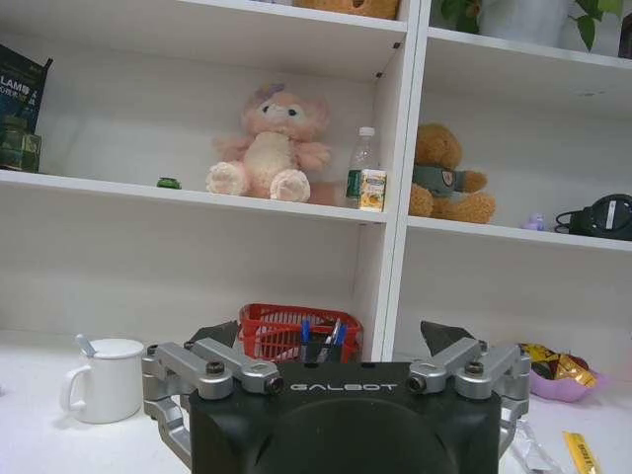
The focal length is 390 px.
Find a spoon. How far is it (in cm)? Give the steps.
Location: (86, 346)
Edge pixels: (77, 334), (93, 356)
Apparent span = √((93 − 77)² + (356 − 334)²) = 27 px
Physical span ≈ 3.8 cm
Depth = focal length × physical span / apparent span = 390 × 3.8 / 27 = 54.9 cm
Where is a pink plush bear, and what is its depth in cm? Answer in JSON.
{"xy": [269, 145], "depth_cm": 79.2}
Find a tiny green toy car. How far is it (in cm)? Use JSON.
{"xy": [169, 183], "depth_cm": 71.0}
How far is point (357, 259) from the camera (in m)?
0.933
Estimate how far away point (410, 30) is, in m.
0.690
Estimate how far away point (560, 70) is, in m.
0.769
